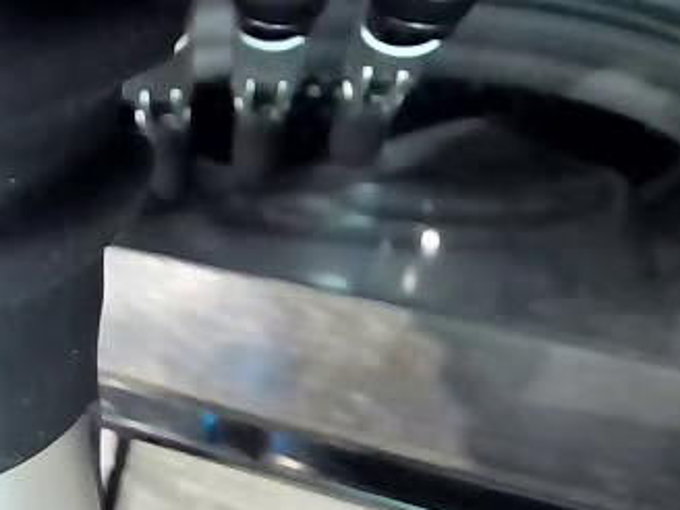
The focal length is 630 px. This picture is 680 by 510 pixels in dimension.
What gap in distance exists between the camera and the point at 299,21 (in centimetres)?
10.9

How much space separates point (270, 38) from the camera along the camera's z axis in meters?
0.114

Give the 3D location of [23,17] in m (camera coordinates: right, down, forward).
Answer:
(-0.024, -0.018, 0.043)

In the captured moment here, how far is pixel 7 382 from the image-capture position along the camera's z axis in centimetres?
6.7

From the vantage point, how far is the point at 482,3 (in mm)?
150

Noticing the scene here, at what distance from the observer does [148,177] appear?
67mm

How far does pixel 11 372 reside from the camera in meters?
0.067

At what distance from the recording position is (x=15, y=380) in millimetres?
68

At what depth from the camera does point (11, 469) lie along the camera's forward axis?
74 mm

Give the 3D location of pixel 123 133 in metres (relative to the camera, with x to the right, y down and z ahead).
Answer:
(-0.023, -0.013, 0.064)

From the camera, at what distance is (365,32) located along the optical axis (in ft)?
0.410
